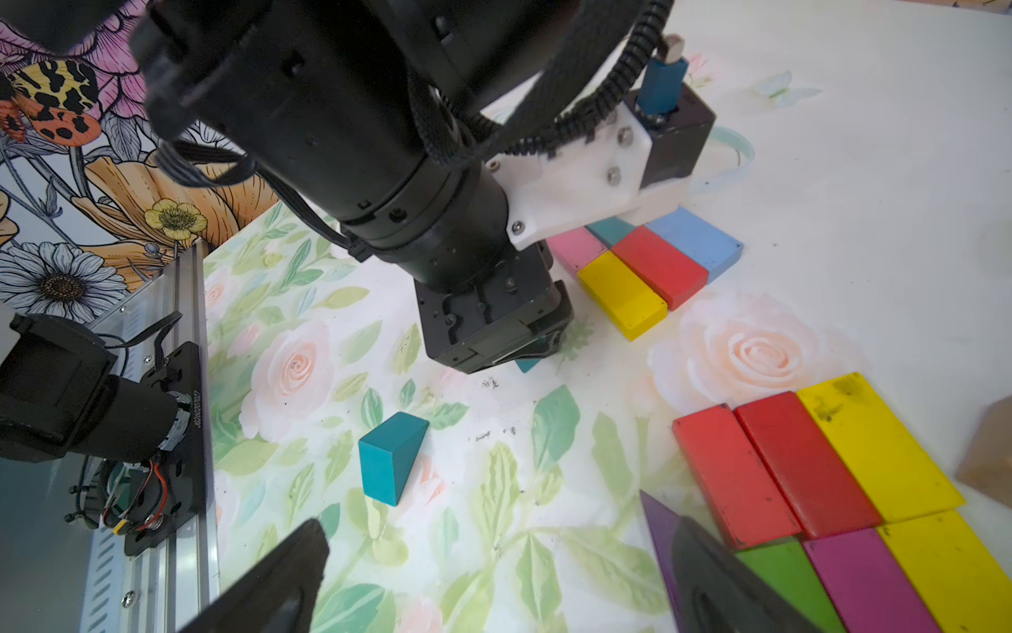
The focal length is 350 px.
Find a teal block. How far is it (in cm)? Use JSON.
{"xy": [388, 447], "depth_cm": 23.1}
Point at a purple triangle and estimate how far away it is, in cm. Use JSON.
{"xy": [662, 519], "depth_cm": 16.3}
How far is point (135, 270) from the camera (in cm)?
50.6
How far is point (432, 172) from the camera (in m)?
0.12
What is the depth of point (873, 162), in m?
0.24
